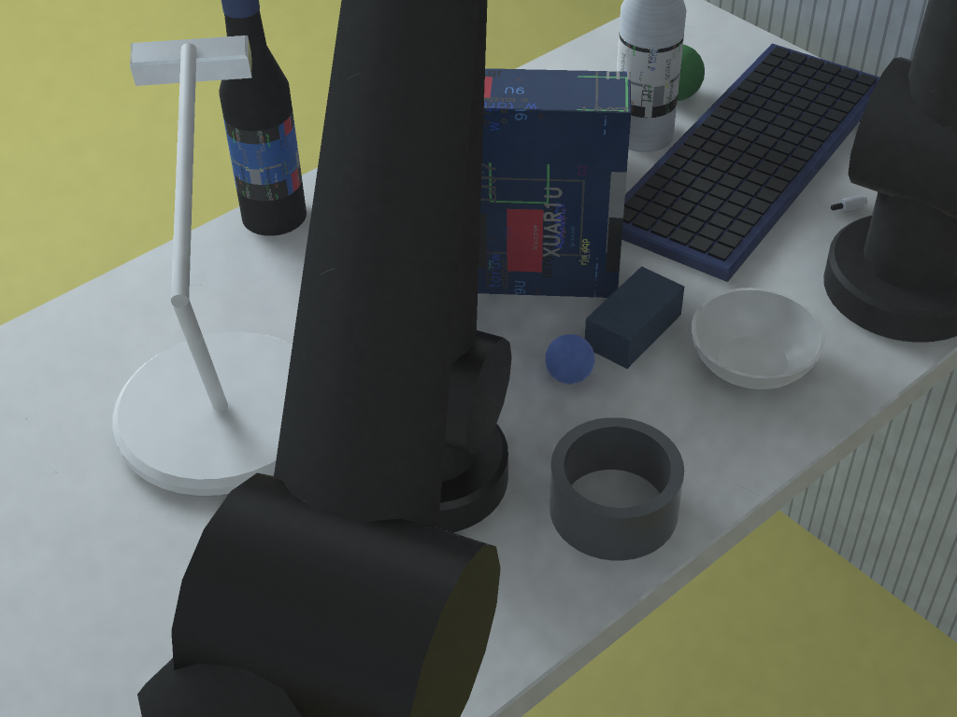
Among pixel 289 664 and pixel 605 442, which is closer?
pixel 289 664

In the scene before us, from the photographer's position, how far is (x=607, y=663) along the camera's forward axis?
1.743m

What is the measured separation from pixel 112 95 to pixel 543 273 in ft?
6.035

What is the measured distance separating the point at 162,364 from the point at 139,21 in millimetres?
2057

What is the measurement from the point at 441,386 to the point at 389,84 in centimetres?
13.5

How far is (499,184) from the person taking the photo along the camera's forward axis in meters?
1.066

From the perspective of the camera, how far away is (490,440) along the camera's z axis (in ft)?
3.225

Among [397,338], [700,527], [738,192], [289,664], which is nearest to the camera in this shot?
[289,664]

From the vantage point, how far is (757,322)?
3.616 ft

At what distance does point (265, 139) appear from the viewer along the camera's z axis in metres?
1.140

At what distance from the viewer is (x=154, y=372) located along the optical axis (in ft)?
3.491

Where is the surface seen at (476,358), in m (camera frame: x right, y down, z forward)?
(-0.002, 0.000, 0.882)

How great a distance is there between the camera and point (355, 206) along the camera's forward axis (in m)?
0.531

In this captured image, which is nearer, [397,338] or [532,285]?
[397,338]

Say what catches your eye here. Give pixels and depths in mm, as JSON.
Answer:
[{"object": "block", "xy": [634, 316], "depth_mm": 1080}, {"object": "bottle", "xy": [262, 132], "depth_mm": 1134}]

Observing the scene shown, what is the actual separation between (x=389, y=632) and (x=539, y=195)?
0.677 m

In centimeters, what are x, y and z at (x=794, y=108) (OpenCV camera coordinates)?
(31.3, -24.7, 131.3)

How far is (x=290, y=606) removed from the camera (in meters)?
0.446
